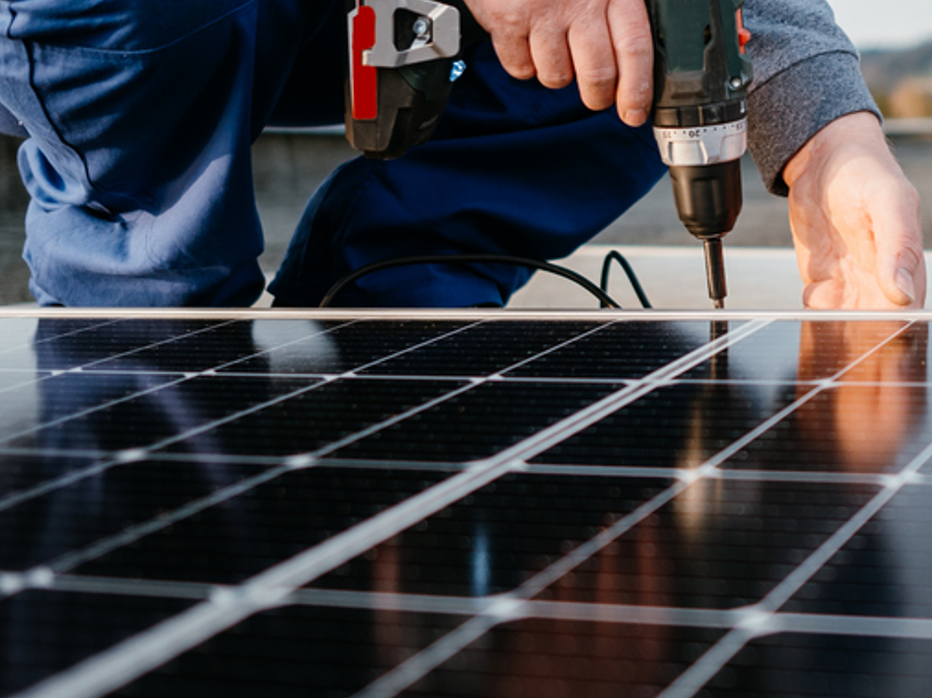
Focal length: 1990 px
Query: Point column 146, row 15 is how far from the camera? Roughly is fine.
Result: 1.05 metres
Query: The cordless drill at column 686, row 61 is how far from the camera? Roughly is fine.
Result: 1.07 metres
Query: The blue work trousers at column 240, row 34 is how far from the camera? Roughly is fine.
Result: 1.11 metres
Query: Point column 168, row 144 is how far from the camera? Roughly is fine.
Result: 1.12 metres
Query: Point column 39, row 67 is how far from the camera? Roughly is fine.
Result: 1.08 metres
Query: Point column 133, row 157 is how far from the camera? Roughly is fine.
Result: 1.11 metres
